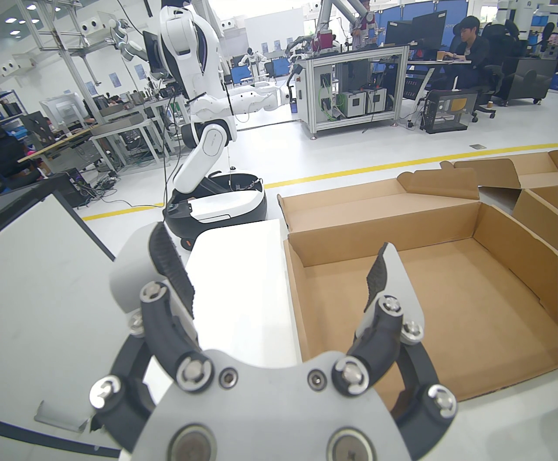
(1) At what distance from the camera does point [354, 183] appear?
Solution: 1.88 m.
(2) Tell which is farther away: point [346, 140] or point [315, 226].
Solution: Point [346, 140].
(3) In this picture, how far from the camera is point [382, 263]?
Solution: 0.10 m.
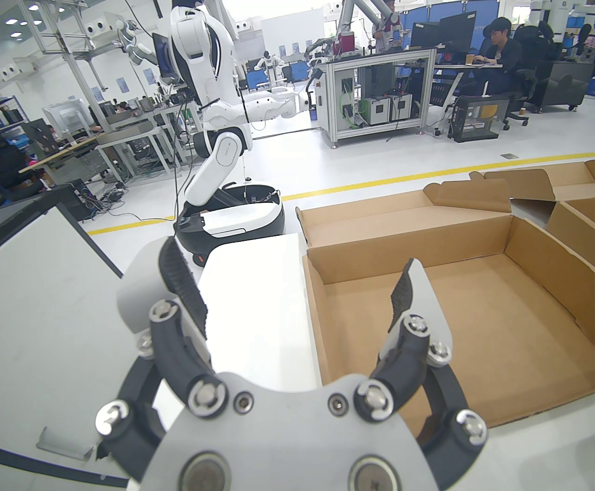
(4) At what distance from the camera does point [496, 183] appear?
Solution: 0.33 m.
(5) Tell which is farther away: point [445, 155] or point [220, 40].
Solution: Point [445, 155].
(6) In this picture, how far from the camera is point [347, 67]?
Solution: 2.36 m.
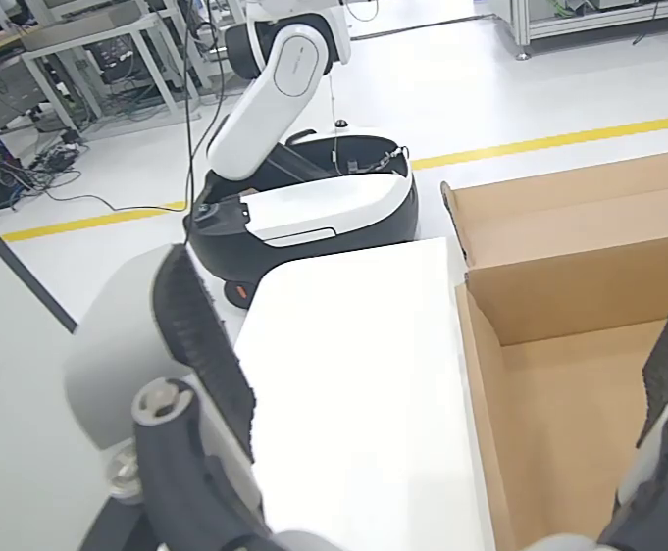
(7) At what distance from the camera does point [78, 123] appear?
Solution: 3.86 m.
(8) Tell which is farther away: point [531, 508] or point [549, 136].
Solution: Point [549, 136].
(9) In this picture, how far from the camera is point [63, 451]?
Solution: 0.54 m.
